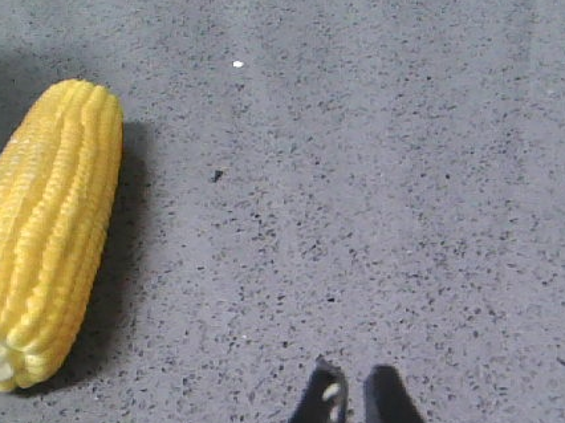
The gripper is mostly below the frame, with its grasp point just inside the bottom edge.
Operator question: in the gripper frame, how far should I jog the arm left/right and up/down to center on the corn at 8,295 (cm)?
The gripper should go 11.2 cm left and 2.2 cm down.
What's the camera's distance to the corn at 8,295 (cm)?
Around 21.3 cm.
